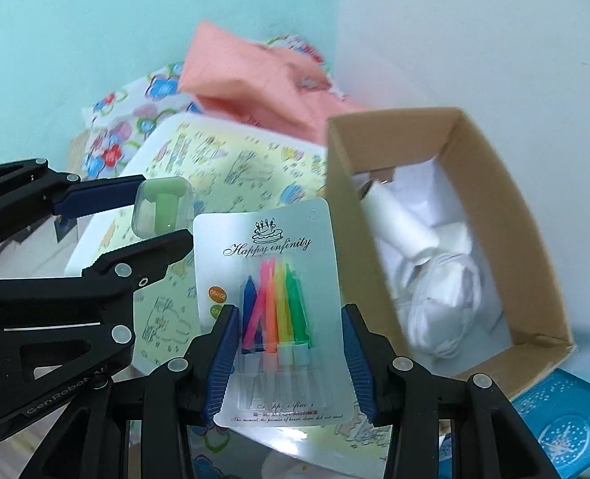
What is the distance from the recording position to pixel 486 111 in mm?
254

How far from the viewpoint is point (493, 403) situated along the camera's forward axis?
0.051 meters

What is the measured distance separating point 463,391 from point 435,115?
0.773ft

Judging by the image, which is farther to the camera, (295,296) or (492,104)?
(492,104)

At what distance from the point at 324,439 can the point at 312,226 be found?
25.8 cm

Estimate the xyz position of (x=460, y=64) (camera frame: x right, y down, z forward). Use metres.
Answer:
(0.209, -0.222, 0.246)

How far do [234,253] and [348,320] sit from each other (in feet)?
0.194

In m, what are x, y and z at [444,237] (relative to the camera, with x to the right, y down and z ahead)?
(0.163, -0.003, 0.268)

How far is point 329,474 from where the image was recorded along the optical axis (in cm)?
22.5

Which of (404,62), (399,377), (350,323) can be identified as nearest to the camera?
(399,377)

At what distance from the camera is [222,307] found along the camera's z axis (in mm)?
109

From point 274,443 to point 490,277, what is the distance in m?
0.277

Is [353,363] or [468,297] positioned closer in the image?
[353,363]

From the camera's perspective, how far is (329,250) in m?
0.123

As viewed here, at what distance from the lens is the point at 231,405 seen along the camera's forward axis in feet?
0.341

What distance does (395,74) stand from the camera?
1.128 feet

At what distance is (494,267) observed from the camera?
212mm

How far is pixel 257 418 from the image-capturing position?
102 mm

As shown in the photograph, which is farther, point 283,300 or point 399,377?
point 283,300

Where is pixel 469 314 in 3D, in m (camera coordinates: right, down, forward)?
(0.191, 0.081, 0.249)

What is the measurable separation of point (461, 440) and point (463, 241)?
245mm

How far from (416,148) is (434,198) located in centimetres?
7.3

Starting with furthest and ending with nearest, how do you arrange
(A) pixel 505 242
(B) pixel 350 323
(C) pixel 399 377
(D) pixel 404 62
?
(D) pixel 404 62, (A) pixel 505 242, (B) pixel 350 323, (C) pixel 399 377
